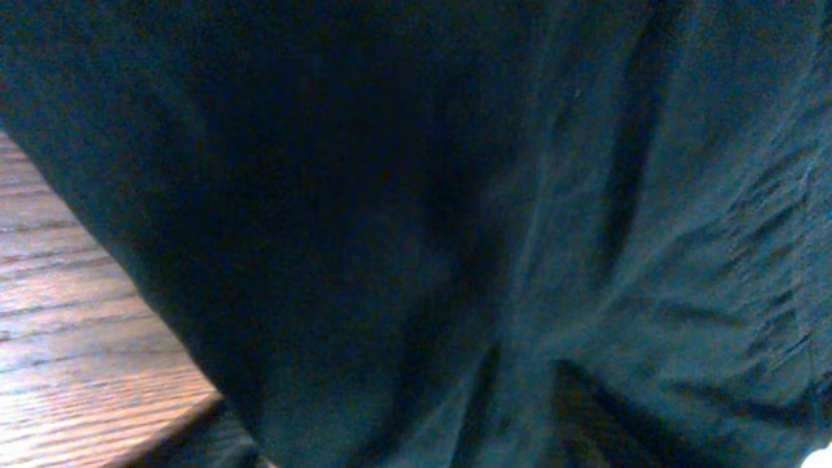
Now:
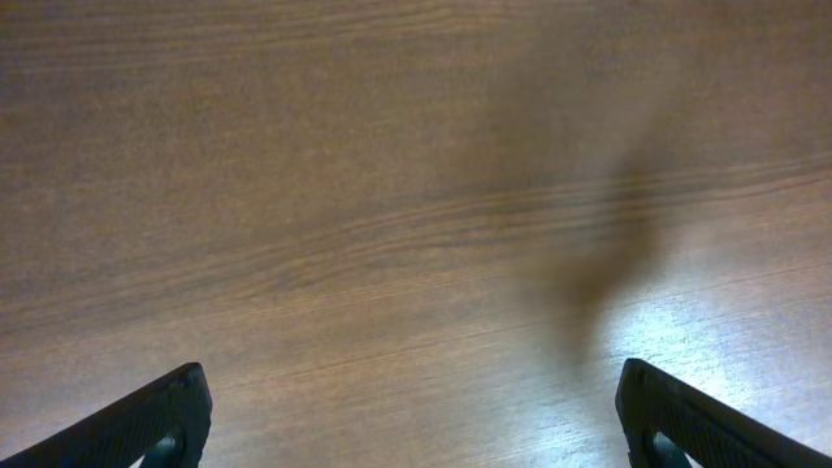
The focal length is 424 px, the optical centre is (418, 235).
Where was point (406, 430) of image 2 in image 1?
out of view
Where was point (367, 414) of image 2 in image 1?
out of view
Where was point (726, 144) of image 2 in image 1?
out of view
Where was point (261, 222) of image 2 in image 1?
out of view
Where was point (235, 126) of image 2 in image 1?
out of view
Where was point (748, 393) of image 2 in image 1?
out of view
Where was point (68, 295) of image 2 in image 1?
out of view
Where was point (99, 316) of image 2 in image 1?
out of view
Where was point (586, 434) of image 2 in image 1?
out of view
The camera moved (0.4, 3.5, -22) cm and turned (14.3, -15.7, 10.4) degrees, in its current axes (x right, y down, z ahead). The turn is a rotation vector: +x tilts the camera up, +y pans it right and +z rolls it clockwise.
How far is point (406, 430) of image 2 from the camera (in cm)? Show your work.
Match in image 1: out of view, so can't triangulate
Estimated depth ≈ 32.3 cm
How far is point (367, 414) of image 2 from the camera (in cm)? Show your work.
Match in image 1: out of view, so can't triangulate
Estimated depth ≈ 31.8 cm
